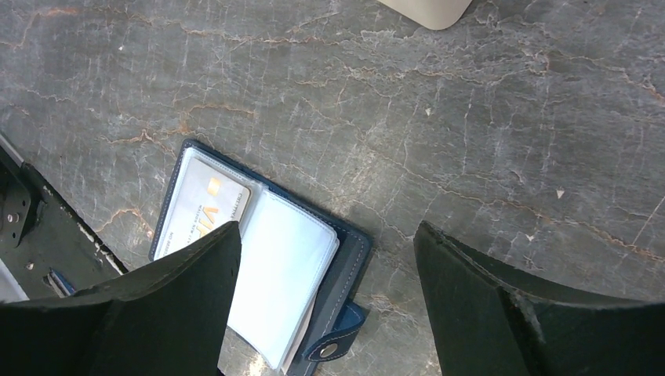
A bar sliding in from the right side of the image would reach which one last, the credit card at 208,203 or the dark blue wallet at 338,315?

the credit card

Was the camera aimed too far left to have the credit card at 208,203 centred?

no

